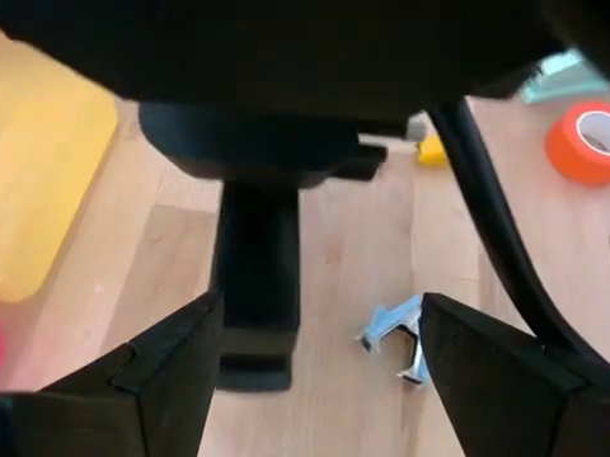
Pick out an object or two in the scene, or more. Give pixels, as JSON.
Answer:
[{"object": "stapler", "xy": [252, 298]}]

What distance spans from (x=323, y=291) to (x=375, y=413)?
7.9 cm

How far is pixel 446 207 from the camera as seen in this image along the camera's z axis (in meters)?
0.308

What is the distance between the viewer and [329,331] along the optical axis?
0.858ft

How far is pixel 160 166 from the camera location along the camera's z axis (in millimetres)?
310

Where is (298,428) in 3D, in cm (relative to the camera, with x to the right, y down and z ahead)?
(-0.4, 11.5, 23.5)

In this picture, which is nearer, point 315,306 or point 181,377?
point 181,377

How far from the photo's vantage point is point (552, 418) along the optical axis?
0.206 feet

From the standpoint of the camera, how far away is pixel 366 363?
0.833 feet

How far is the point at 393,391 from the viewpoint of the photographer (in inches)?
9.75

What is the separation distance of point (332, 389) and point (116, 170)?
0.221m

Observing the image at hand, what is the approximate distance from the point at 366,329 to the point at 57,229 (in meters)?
0.210

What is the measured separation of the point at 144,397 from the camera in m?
0.059

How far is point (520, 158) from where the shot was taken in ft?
1.091

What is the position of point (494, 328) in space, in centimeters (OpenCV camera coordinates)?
(3.8, 2.0, 8.4)

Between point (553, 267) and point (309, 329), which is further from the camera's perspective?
point (553, 267)

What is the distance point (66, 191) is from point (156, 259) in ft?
0.238
